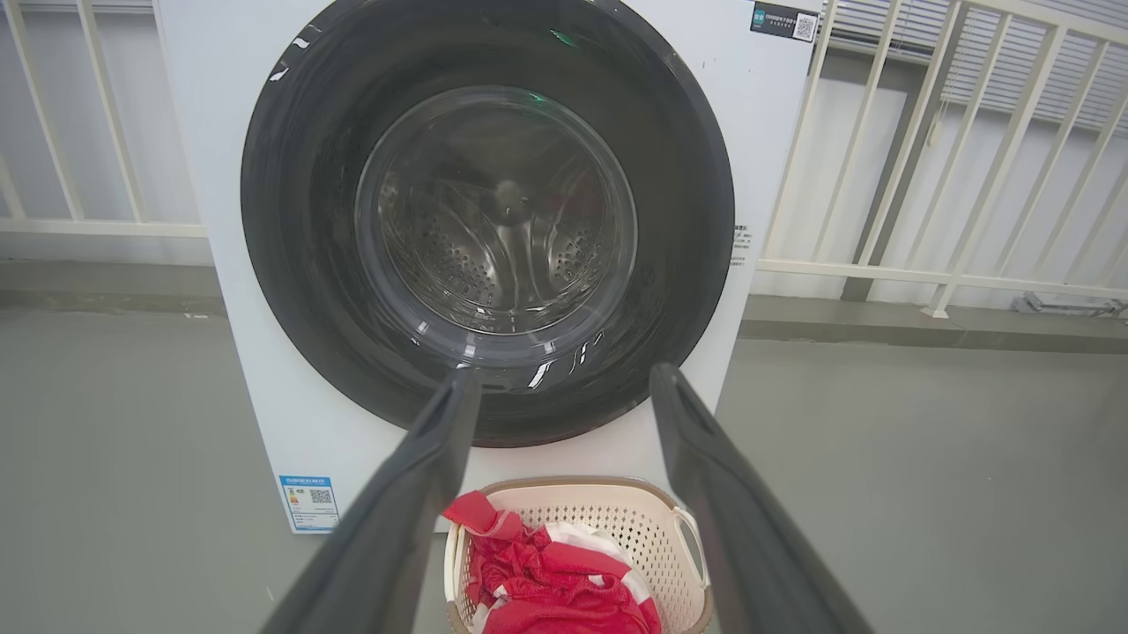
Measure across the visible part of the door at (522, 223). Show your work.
Real size: about 47.7 cm
Edge pixels: (244, 223), (732, 223)
Apparent size = 732 - 244 = 488 px
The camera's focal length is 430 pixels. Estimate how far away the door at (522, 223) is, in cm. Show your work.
Distance = focal length * real size / apparent size = 430 * 47.7 / 488 = 42.0 cm
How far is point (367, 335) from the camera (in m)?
0.470
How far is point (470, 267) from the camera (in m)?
0.512
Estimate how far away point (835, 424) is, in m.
1.045
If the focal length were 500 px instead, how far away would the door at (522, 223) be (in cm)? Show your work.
Distance = focal length * real size / apparent size = 500 * 47.7 / 488 = 48.9 cm
